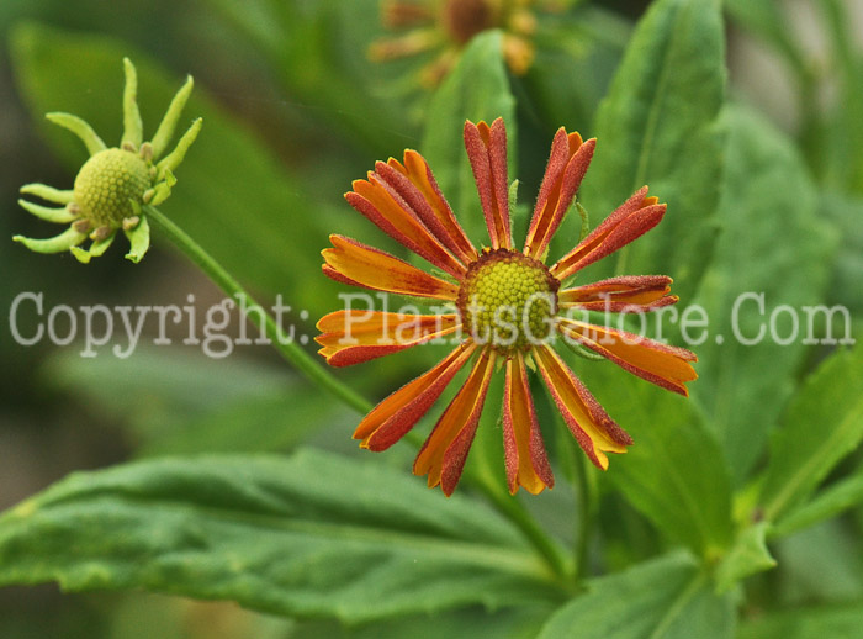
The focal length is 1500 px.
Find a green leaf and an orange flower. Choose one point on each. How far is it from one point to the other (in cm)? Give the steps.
Green leaf: pixel (767, 273), depth ~ 27.2 cm
Orange flower: pixel (493, 307), depth ~ 18.2 cm
Difference in the image plane ~ 5.4 cm
Depth difference = 27.2 - 18.2 = 9.0 cm
Distance = sqrt(difference in the image plane**2 + depth difference**2) = sqrt(5.4**2 + 9.0**2) = 10.5 cm
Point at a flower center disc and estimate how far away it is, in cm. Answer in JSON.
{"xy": [508, 300], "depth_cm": 18.1}
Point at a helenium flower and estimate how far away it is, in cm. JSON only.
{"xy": [114, 181], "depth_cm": 18.9}
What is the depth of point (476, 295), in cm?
18.3
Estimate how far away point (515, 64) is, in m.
0.291
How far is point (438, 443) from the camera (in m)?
0.179
